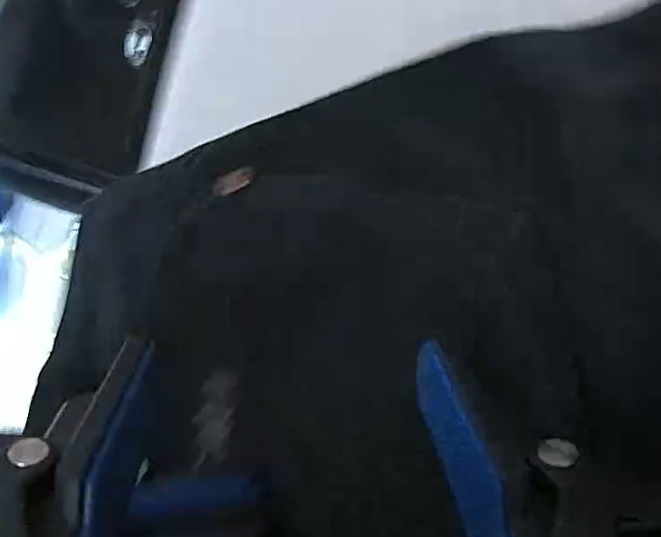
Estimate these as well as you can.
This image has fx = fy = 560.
In the comparison between pixel (17,87) and the jeans at (601,206), the closer to the camera is the jeans at (601,206).
The z-distance from the camera to pixel (568,396) is 14 cm.
Pixel (32,191) lies at roughly 116 cm from the camera.
Straight-line distance, the jeans at (601,206) to pixel (502,204): 3 cm.
Given pixel (4,38) and pixel (502,204), the farther one from the lens is pixel (4,38).
In this image, the depth of pixel (46,185) is roughly 117 cm.
Pixel (549,1) sits 18 cm from the camera.
